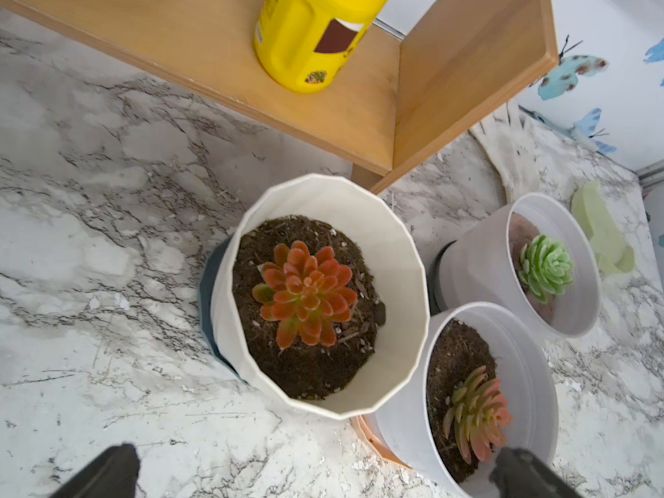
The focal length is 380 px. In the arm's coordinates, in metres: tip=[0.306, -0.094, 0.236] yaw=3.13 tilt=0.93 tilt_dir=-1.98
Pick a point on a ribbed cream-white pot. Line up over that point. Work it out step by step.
Ribbed cream-white pot: at (408, 281)
Going straight down, the gripper lands at: (176, 426)
Offset right in the image ≈ 0.129 m
Offset up in the image ≈ 0.089 m
Image right, in the arm's axes = (cos(yaw), sin(yaw)) = (cos(3.13), sin(3.13)) = (-1.000, 0.012)
Image up, in the arm's axes = (-sin(yaw), cos(yaw)) = (-0.012, -1.000)
Move = offset right * image right + offset up * image up = 0.129 * (-1.000, 0.012) + 0.089 * (-0.012, -1.000) = (-0.130, -0.087) m
New position = tip + move = (0.306, -0.094) + (-0.130, -0.087) = (0.176, -0.181) m
Length of the move = sqrt((-0.130)^2 + (-0.087)^2) = 0.156 m
Lined up before moving (within 0.02 m)? 0.156 >= 0.02, so no
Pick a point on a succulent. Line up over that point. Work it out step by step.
Succulent: at (305, 291)
Going straight down, the gripper lands at: (176, 426)
Offset right in the image ≈ 0.050 m
Offset up in the image ≈ 0.075 m
Image right, in the arm's axes = (cos(yaw), sin(yaw)) = (cos(3.13), sin(3.13)) = (-1.000, 0.012)
Image up, in the arm's axes = (-sin(yaw), cos(yaw)) = (-0.012, -1.000)
Move = offset right * image right + offset up * image up = 0.050 * (-1.000, 0.012) + 0.075 * (-0.012, -1.000) = (-0.051, -0.074) m
New position = tip + move = (0.306, -0.094) + (-0.051, -0.074) = (0.255, -0.168) m
Length of the move = sqrt((-0.051)^2 + (-0.074)^2) = 0.090 m
Lined up before moving (within 0.02 m)? 0.090 >= 0.02, so no
